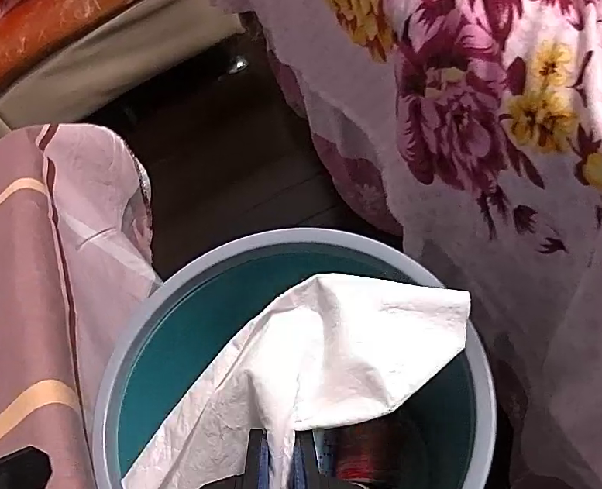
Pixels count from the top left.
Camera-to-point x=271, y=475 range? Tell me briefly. Estimated at 104 mm.
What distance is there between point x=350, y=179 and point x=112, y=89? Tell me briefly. approx 798 mm
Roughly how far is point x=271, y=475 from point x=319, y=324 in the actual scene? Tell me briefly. Just about 42 mm.
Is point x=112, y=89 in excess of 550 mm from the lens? Yes.
